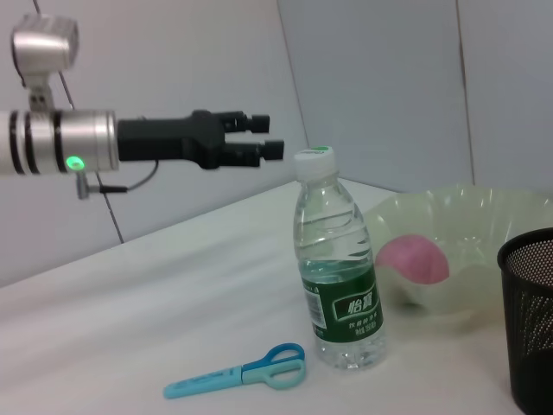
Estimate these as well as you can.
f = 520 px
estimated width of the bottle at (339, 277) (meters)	0.06
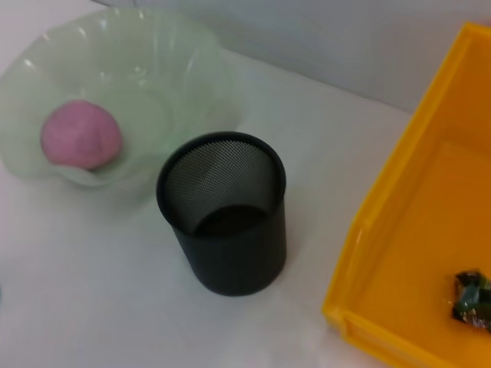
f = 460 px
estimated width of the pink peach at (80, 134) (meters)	0.06
